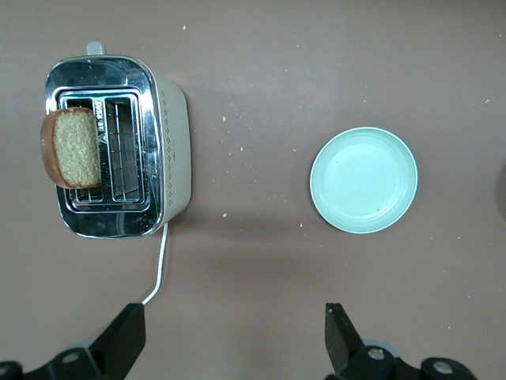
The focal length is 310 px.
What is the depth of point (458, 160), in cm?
57.4
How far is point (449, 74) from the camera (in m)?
0.55
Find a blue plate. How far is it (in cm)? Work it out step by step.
Pixel: (364, 173)
Edges: (310, 180), (417, 180)
Size in pixels = 417 - 310 = 107 px
Real size ≈ 19.6 cm
Distance from the camera = focal length × real size / size in pixels = 310 × 19.6 / 107 = 56.8 cm
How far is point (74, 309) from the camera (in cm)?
64.3
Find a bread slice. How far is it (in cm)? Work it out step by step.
Pixel: (69, 138)
Edges: (66, 108), (73, 187)
Size in pixels = √((73 - 66)² + (187 - 108)²) = 79 px
Real size ≈ 9.9 cm
Distance from the camera = focal length × real size / size in pixels = 310 × 9.9 / 79 = 38.8 cm
